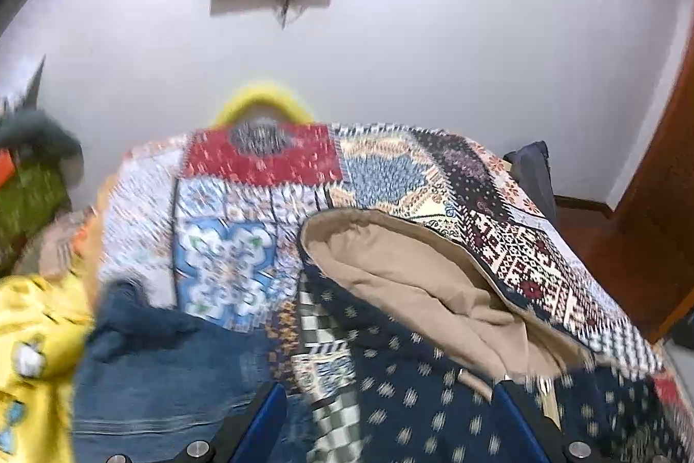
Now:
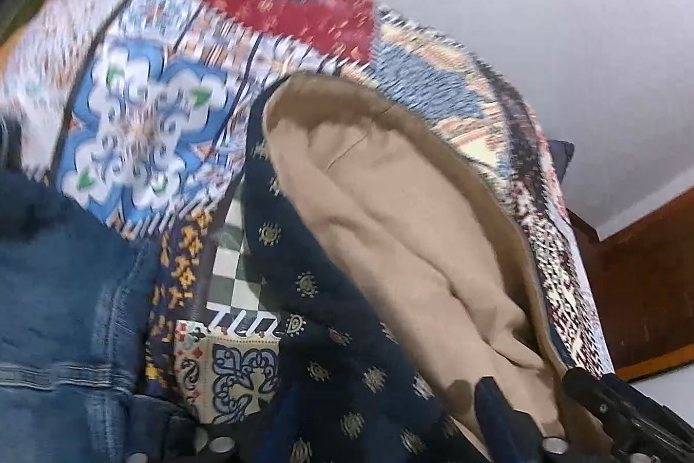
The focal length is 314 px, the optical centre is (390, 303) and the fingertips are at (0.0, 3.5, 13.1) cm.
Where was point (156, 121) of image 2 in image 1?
[234, 263]
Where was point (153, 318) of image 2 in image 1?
[273, 367]
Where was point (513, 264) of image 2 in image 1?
[470, 268]
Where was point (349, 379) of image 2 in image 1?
[386, 349]
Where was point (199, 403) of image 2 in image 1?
[314, 391]
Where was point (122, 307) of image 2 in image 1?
[254, 365]
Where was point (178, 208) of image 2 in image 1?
[270, 307]
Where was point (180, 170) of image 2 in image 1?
[260, 287]
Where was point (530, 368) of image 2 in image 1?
[509, 324]
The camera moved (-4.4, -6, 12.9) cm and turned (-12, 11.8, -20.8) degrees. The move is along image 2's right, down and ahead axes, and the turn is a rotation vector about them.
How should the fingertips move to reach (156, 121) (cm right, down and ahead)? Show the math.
In image 1: (234, 263)
Lens distortion: too large to triangulate
Depth ~ 14.1 cm
Right of the camera ~ -15.8 cm
Down from the camera ~ -12.4 cm
Offset = (right, down, depth) - fingertips = (-15.8, -12.4, 14.1) - (0.0, 3.5, 13.1) = (-15.8, -15.9, 1.0) cm
Between the fingers? no
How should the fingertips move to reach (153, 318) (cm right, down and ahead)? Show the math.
In image 1: (273, 367)
Lens distortion: noticeable, but triangulation still works here
Without the rotation = (273, 367) rotated by (12, -11.8, 20.8) degrees = (189, 242)
Disparity in y = 242 - 318 = -76 px
Pixels from centre = 242 - 303 = -61 px
Depth = (focal length * move down - pixels from centre * move ahead) / disparity = (314 * (-6) - (-61) * 12.9) / (-76) = (-1884 - (-786.9)) / (-76) = -1097.1 / (-76) = 14.4 cm
Right of the camera ~ -13.7 cm
Down from the camera ~ 0.9 cm
Offset = (right, down, depth) - fingertips = (-13.7, 0.9, 14.4) - (0.0, 3.5, 13.1) = (-13.7, -2.6, 1.3) cm
Between the fingers? no
